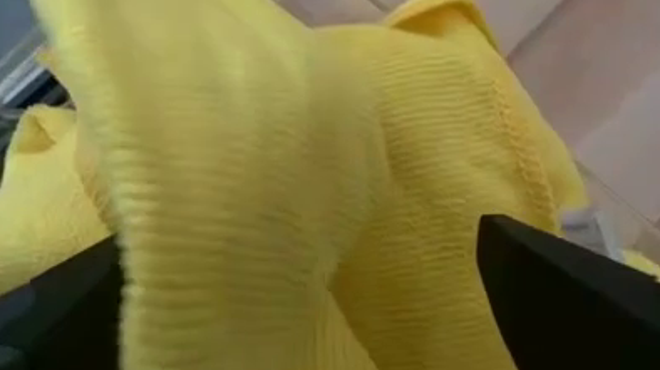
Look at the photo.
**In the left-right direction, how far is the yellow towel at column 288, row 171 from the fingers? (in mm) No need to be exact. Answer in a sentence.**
In the left-right direction, the yellow towel at column 288, row 171 is displaced from the claw by 8 millimeters left.

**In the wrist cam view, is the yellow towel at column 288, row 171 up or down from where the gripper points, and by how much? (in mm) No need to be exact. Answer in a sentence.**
Seen from the wrist camera, the yellow towel at column 288, row 171 sits off the gripper axis vertically, at 18 millimeters up.

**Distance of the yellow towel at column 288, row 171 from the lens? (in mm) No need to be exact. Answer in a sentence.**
The distance from the camera to the yellow towel at column 288, row 171 is 96 millimeters.

